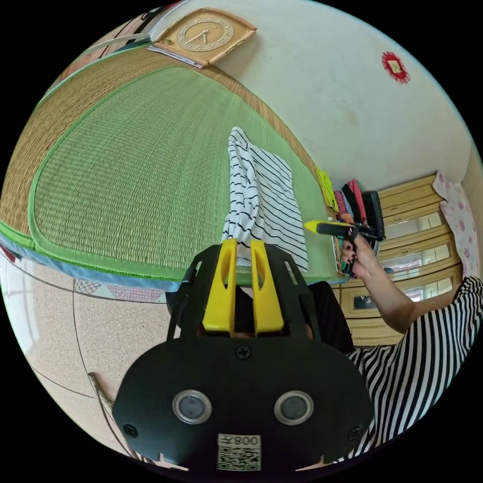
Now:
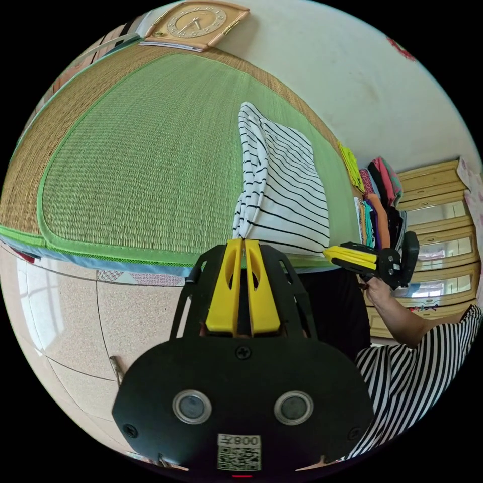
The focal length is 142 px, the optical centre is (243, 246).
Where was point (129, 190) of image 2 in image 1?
[125, 203]
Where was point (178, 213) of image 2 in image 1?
[171, 229]
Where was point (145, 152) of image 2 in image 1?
[141, 167]
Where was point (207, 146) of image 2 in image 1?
[198, 167]
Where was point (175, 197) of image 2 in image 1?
[168, 215]
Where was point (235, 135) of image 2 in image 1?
[224, 159]
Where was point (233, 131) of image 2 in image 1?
[223, 155]
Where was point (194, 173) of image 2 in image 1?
[187, 193]
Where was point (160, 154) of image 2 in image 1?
[156, 170]
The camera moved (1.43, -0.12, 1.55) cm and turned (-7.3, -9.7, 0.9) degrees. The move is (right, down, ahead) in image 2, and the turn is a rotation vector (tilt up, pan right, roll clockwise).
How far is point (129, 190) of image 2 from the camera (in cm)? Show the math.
Same point in image 1: (125, 203)
Lens distortion: too large to triangulate
Estimated depth ≈ 11.9 cm
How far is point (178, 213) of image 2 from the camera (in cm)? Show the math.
Same point in image 1: (171, 229)
Lens distortion: too large to triangulate
Estimated depth ≈ 14.9 cm
